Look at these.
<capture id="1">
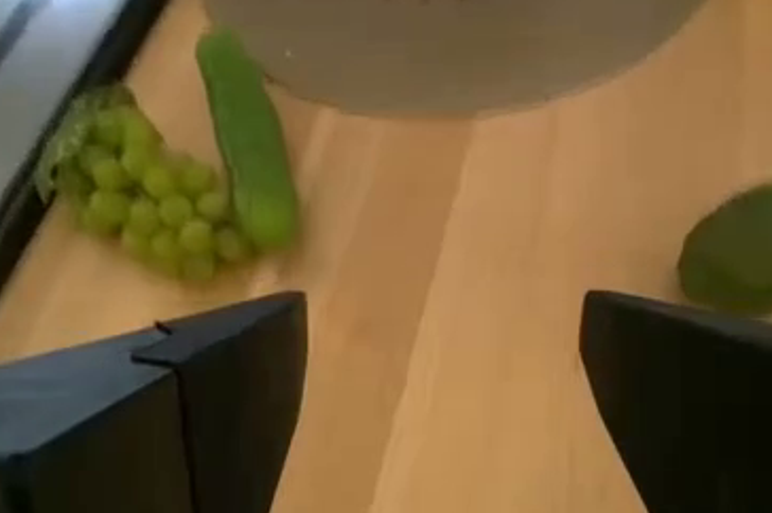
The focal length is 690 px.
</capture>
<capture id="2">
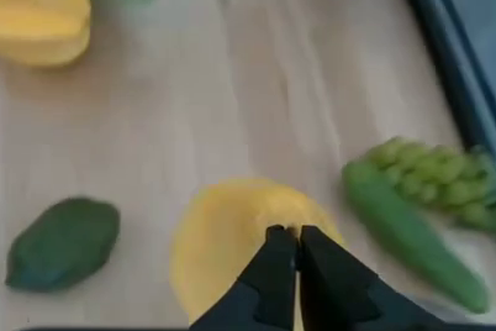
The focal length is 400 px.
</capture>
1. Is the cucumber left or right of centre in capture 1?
Left.
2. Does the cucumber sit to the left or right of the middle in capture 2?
Right.
